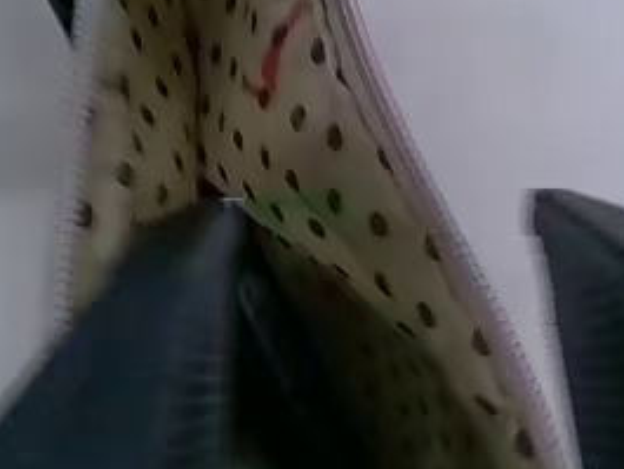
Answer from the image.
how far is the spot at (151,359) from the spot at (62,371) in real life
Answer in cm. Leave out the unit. 0.7
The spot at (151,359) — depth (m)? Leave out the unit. 0.071
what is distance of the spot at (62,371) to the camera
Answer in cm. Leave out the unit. 7.1
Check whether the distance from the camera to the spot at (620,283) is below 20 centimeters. yes
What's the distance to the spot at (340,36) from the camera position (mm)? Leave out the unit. 112
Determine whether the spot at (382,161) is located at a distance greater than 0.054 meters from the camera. yes
